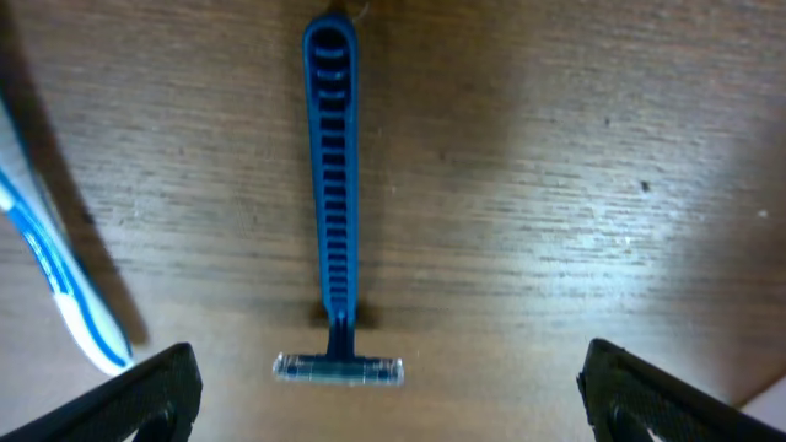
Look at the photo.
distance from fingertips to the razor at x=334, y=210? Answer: about 4.0 cm
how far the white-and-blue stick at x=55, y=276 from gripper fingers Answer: about 10.2 cm
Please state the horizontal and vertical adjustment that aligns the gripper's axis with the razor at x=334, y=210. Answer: left 1.4 cm and up 3.0 cm
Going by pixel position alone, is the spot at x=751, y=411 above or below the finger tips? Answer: below
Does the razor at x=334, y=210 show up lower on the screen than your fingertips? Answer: no
